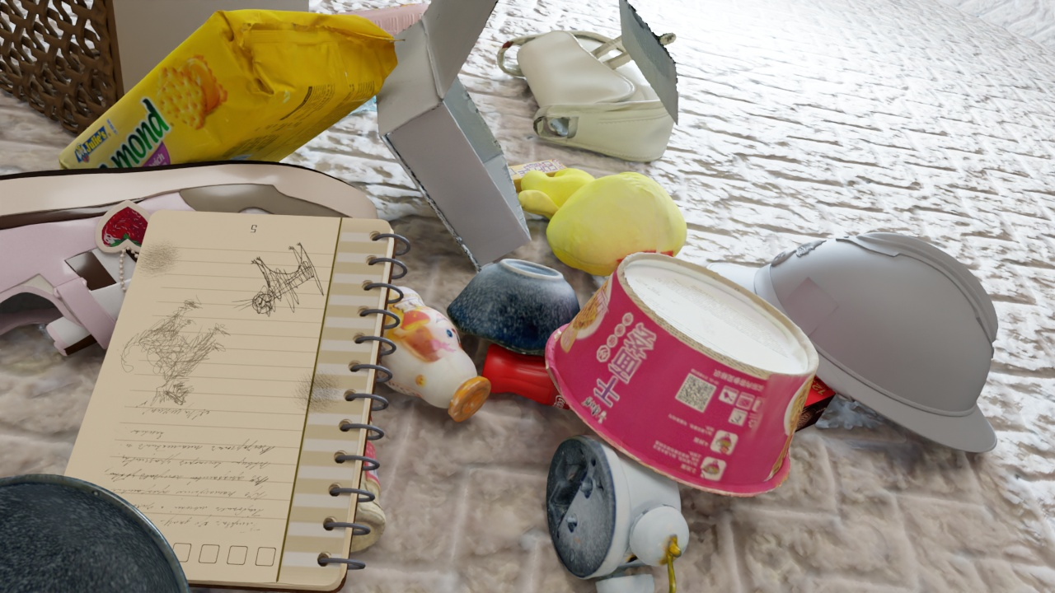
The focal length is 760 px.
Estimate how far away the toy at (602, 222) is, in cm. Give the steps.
Opposite edges: (523, 210), (685, 221)
Physical size ≈ 15.3 cm
Apparent size = √((685 - 523)² + (221 - 210)²) = 162 px
Depth = focal length × physical size / apparent size = 760 × 15.3 / 162 = 71.8 cm
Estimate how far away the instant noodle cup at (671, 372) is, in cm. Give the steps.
Opposite edges: (547, 339), (788, 461)
Physical size ≈ 17.5 cm
Apparent size = √((788 - 547)² + (461 - 339)²) = 270 px
Depth = focal length × physical size / apparent size = 760 × 17.5 / 270 = 49.3 cm
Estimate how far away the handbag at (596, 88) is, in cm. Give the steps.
Opposite edges: (499, 68), (664, 107)
Physical size ≈ 21.0 cm
Apparent size = √((664 - 499)² + (107 - 68)²) = 170 px
Depth = focal length × physical size / apparent size = 760 × 21.0 / 170 = 93.9 cm
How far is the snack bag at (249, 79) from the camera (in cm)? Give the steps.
Opposite edges: (60, 163), (392, 37)
Physical size ≈ 27.2 cm
Apparent size = √((392 - 60)² + (163 - 37)²) = 355 px
Depth = focal length × physical size / apparent size = 760 × 27.2 / 355 = 58.2 cm
